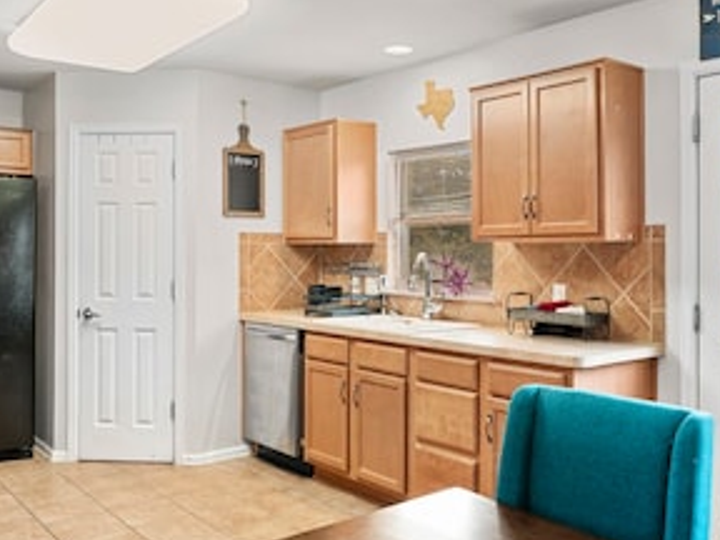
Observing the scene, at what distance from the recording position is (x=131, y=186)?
4908mm

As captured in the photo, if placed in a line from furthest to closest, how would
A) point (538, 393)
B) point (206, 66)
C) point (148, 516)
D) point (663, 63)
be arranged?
1. point (206, 66)
2. point (148, 516)
3. point (663, 63)
4. point (538, 393)

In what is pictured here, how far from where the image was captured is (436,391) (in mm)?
3609

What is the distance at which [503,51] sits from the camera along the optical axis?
4.05 m

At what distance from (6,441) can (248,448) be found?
4.79 ft

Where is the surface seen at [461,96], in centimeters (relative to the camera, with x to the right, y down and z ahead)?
(57, -97, 433)

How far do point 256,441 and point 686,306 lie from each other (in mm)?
2763

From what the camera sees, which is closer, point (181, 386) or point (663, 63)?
point (663, 63)

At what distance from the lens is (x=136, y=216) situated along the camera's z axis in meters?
4.92

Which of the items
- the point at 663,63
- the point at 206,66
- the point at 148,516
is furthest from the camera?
the point at 206,66

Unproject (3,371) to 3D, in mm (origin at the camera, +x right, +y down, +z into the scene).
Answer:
(-2156, 609, 4881)

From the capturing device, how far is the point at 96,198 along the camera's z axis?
490 cm

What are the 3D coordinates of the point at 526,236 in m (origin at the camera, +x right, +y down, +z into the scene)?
(0.77, -0.16, 3.58)

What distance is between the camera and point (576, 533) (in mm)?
1512

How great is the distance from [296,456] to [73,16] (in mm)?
2635

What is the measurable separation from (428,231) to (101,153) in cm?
208

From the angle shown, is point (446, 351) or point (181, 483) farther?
point (181, 483)

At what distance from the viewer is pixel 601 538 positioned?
152 centimetres

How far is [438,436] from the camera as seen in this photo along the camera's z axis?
360 cm

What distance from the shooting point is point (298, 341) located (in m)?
4.56

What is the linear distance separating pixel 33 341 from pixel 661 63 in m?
3.99

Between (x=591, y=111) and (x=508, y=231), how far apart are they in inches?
27.3
